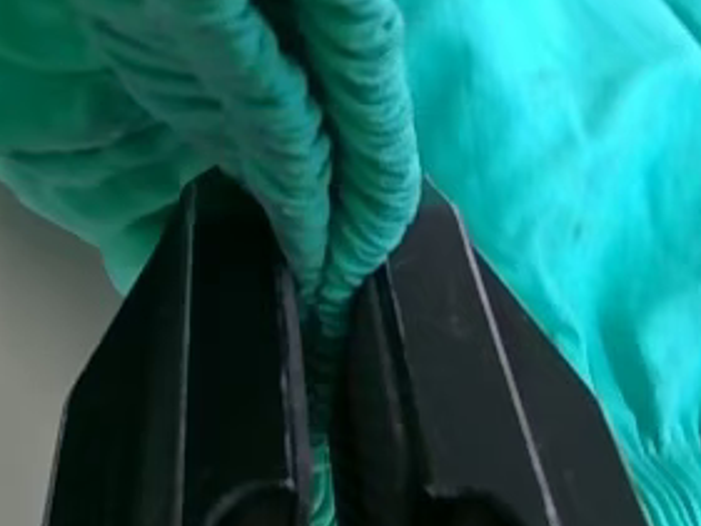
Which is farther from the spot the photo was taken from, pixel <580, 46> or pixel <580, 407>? pixel <580, 46>
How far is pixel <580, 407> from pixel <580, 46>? approx. 13.3cm
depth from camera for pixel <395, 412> approx. 6.4cm
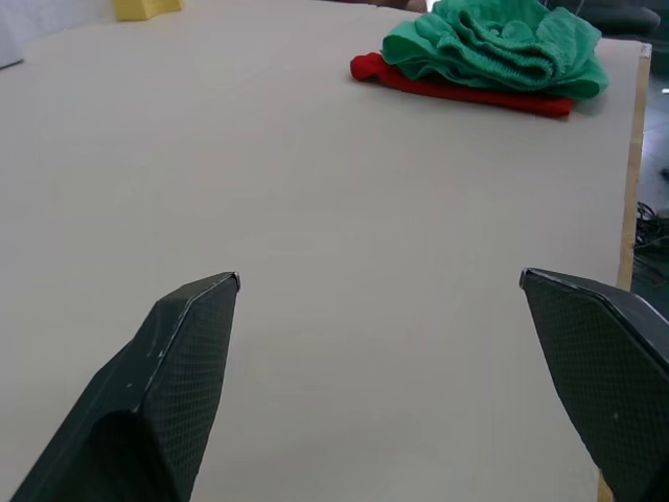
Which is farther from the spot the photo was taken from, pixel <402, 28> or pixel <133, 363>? pixel <402, 28>
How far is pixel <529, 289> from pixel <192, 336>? approx. 7.6cm
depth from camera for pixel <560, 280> approx. 8.4cm
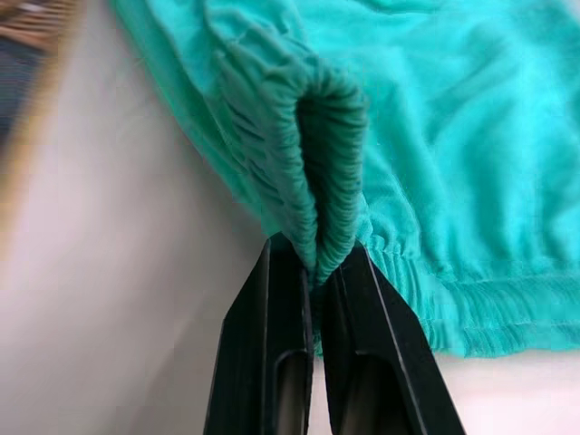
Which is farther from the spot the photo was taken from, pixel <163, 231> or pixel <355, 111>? pixel <163, 231>
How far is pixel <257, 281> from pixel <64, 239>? approx. 8.0cm
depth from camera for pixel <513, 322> approx. 11.8cm
